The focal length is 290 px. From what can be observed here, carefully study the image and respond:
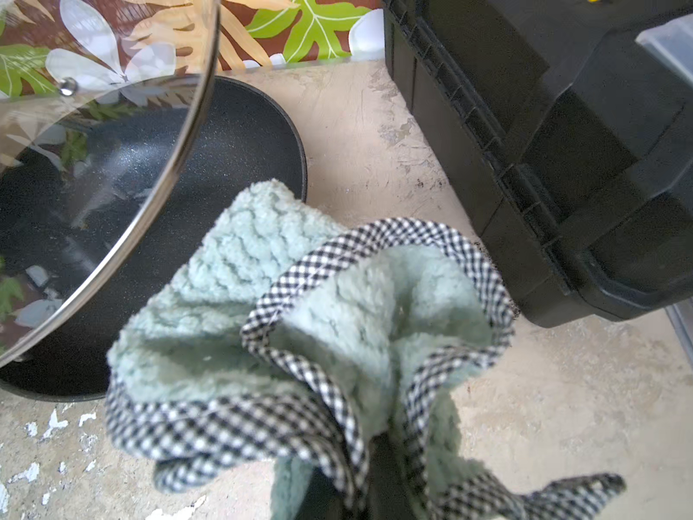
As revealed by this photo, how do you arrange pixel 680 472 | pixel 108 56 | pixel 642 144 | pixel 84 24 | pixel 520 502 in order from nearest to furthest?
1. pixel 520 502
2. pixel 642 144
3. pixel 680 472
4. pixel 84 24
5. pixel 108 56

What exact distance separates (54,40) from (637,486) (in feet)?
2.812

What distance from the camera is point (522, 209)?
0.204m

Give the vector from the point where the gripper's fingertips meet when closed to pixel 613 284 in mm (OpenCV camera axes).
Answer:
(151, -37, 69)

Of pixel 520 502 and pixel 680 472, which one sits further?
pixel 680 472

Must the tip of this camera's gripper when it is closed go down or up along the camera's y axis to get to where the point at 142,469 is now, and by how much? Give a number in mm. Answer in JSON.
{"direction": "down", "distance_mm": 119}

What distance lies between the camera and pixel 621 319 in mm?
174

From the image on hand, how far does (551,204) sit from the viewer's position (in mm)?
188

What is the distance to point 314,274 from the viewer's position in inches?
3.09

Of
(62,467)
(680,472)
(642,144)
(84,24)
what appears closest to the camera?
(642,144)

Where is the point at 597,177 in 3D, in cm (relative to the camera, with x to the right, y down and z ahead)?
(13.7, -4.2, 15.6)

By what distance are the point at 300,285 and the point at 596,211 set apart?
169mm

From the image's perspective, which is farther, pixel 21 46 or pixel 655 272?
pixel 21 46

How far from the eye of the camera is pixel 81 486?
0.837 feet

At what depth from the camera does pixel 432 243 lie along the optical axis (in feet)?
0.286

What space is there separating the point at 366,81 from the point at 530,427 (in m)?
0.435

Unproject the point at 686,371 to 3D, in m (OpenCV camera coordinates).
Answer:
(0.291, 0.089, 0.244)

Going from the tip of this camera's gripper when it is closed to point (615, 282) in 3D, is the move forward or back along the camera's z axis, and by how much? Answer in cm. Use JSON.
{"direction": "forward", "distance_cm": 6.9}

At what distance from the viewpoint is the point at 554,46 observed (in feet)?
0.539

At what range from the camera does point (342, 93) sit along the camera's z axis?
1.377 ft

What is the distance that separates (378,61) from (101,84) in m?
0.483

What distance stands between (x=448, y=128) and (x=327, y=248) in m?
0.266

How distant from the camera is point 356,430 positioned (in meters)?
0.065

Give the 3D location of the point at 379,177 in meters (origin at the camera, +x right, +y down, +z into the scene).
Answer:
(0.041, -0.093, 0.354)

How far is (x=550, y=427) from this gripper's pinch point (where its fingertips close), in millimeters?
233

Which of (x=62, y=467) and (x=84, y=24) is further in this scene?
(x=84, y=24)
